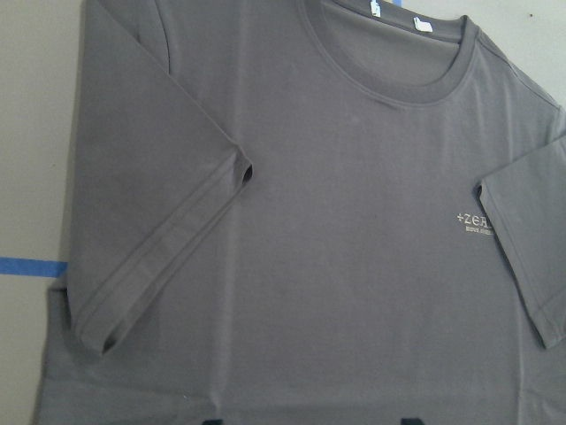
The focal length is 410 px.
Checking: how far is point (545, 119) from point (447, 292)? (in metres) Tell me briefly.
0.242 m or so.
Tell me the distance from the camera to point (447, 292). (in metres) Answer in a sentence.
It's roughly 0.365 m from the lens.
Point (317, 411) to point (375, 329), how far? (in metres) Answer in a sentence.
The distance is about 0.077 m.
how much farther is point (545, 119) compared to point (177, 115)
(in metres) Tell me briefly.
0.154 m behind.
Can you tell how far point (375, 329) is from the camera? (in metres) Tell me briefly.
Around 0.332 m.
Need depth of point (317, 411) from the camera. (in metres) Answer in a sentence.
That's 0.305 m.
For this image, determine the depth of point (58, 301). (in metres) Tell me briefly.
0.255 m from the camera.
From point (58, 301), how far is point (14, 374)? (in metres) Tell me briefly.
Somewhere around 0.047 m.
